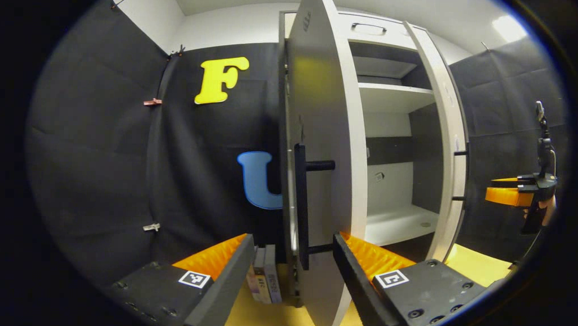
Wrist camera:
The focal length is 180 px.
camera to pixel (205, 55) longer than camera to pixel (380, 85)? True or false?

true

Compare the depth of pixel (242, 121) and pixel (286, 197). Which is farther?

pixel (242, 121)

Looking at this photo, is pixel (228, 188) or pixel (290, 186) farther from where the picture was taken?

pixel (228, 188)

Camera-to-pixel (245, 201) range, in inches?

34.6 in

